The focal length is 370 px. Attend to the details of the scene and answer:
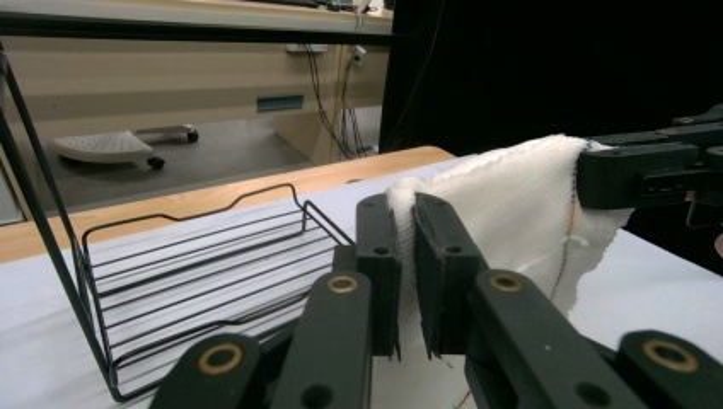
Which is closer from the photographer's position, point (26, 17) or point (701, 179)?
point (701, 179)

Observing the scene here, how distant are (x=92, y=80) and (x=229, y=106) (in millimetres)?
439

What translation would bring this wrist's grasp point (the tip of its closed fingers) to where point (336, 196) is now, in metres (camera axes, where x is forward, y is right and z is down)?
(0.386, -0.044, -0.018)

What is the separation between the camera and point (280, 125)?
215.7 cm

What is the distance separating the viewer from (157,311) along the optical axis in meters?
0.30

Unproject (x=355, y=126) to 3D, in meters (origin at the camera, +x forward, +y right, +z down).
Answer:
(1.908, -0.034, -0.401)

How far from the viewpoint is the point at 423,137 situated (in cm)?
160.8

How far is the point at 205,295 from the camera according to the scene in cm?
32.1

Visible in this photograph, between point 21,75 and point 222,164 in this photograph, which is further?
point 222,164

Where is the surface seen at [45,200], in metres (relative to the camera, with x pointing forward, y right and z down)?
(1.382, -1.194, -0.017)

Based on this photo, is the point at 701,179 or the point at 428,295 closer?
the point at 428,295

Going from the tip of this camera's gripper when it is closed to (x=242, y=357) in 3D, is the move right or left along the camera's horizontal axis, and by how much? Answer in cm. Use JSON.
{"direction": "left", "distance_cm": 2.8}

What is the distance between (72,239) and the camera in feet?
0.89

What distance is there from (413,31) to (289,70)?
1.709 feet

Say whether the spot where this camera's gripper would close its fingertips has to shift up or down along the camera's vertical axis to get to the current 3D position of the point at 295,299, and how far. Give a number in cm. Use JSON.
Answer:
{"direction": "down", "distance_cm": 7.7}

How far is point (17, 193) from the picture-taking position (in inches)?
45.41

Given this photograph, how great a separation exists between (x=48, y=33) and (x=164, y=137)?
127.9cm

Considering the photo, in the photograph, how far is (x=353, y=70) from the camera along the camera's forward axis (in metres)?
1.67

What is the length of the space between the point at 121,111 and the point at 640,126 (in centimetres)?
163.0

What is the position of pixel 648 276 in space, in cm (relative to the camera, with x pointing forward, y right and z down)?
(42.9, 33.6, 8.4)

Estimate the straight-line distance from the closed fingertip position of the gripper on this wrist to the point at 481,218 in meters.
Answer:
0.03

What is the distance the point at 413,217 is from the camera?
0.320ft

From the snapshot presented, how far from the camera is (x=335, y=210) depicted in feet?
1.54

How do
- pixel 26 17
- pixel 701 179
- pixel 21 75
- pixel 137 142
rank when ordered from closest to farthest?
pixel 701 179, pixel 26 17, pixel 21 75, pixel 137 142

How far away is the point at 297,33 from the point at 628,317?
3.557 feet

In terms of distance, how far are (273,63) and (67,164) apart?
1.04 meters

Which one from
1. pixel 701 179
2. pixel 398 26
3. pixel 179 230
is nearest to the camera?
pixel 701 179
